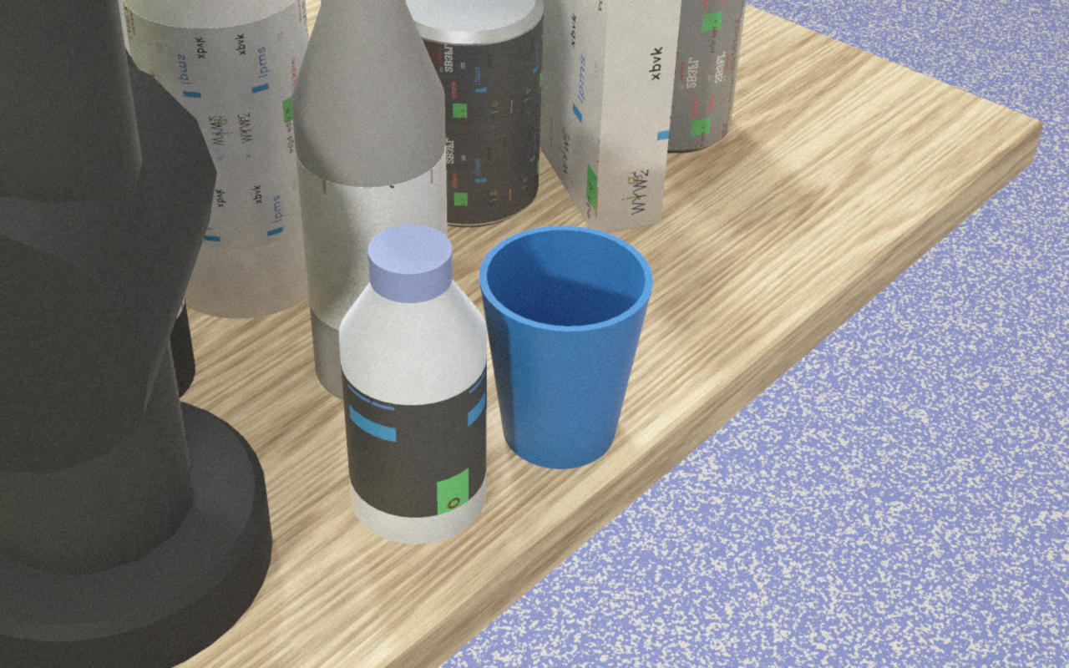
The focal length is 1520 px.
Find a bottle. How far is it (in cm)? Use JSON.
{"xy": [414, 392], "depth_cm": 55.0}
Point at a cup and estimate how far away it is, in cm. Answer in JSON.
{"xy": [559, 364], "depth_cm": 58.8}
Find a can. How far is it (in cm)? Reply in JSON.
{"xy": [487, 102], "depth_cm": 71.8}
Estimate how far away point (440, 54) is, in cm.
70.1
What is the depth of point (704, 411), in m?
0.68
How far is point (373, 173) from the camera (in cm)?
58.5
